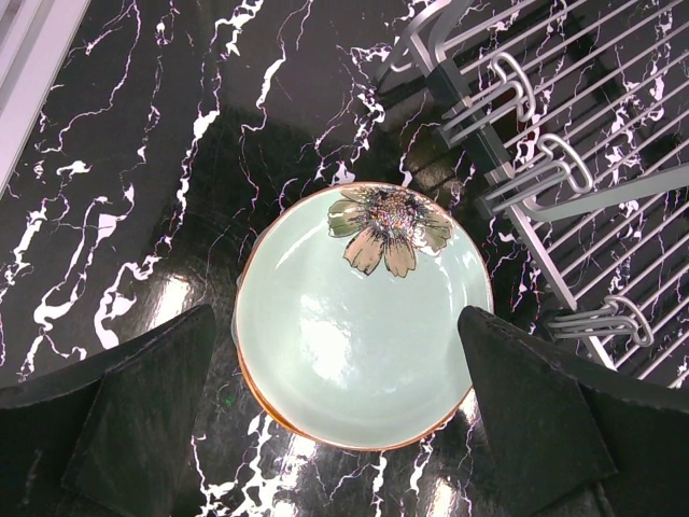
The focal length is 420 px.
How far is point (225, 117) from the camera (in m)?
0.342
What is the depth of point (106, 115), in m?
0.322
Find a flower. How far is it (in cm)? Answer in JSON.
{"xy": [389, 223], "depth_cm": 33.0}
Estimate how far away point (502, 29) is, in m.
0.408
